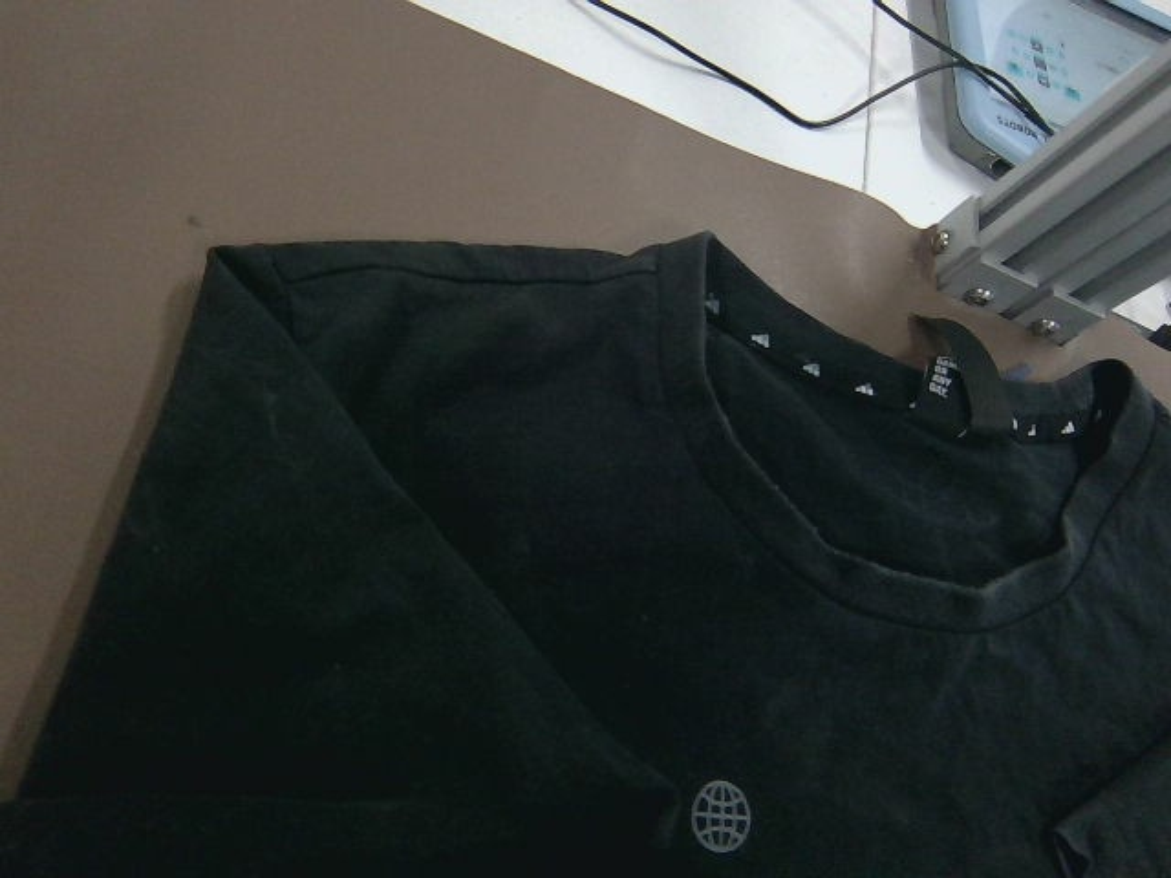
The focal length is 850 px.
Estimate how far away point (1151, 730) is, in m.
0.286
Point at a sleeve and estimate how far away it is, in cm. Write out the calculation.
Pixel: (299, 694)
Edge pixels: (105, 563), (659, 776)
Span in the image = √((659 − 105)² + (776 − 563)²) = 594 px
Physical span ≈ 14.4 cm
Distance from the camera = focal length × physical span ÷ span in the image = 850 × 14.4 ÷ 594 = 20.6 cm
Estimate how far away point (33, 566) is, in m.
0.192
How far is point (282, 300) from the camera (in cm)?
22.7
